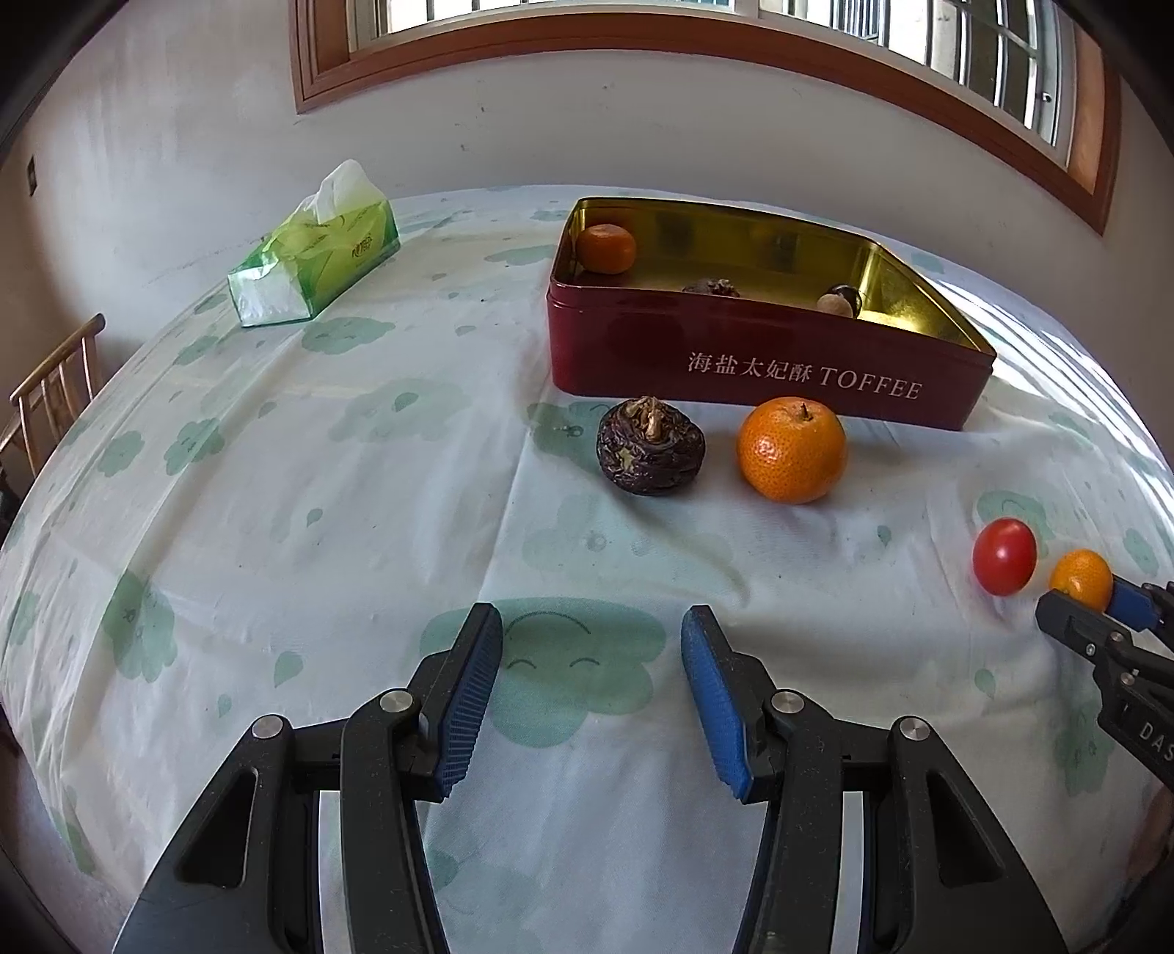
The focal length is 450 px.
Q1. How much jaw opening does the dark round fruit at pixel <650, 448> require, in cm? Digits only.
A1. 3.8

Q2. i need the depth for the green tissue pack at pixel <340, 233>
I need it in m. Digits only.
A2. 0.267

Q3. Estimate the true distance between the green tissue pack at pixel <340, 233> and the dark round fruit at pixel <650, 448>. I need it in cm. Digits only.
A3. 30.8

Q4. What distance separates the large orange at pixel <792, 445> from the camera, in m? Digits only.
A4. 0.139

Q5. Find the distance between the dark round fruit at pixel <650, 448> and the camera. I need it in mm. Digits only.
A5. 148

